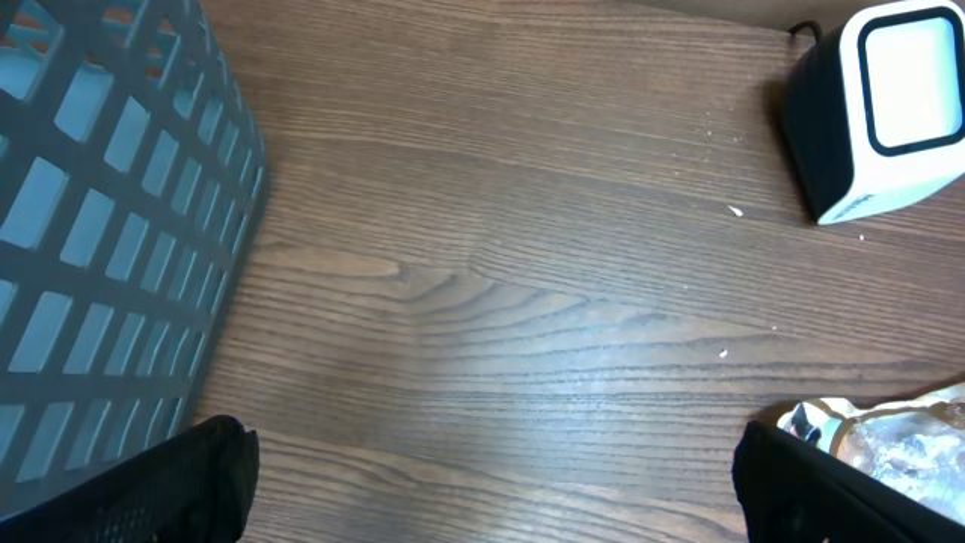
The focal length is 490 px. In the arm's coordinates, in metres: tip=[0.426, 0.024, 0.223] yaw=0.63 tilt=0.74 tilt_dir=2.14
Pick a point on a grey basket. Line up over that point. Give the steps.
Grey basket: pixel (104, 227)
Spot straight below the gripper: (462, 422)
Offset right in the image ≈ -0.131 m
Offset up in the image ≈ 0.068 m
Image right, in the arm's axes = (cos(yaw), sin(yaw)) = (cos(0.63), sin(0.63)) = (0.808, 0.589)
Image up, in the arm's axes = (-sin(yaw), cos(yaw)) = (-0.589, 0.808)
Move = offset right * image right + offset up * image up = -0.131 * (0.808, 0.589) + 0.068 * (-0.589, 0.808) = (-0.146, -0.022) m
Goal = tip + move = (0.426, 0.024) + (-0.146, -0.022) = (0.280, 0.002) m
Length of the move = sqrt((-0.146)^2 + (-0.022)^2) = 0.148 m
Lined up before the move (within 0.02 m)? 0.148 >= 0.02, so no
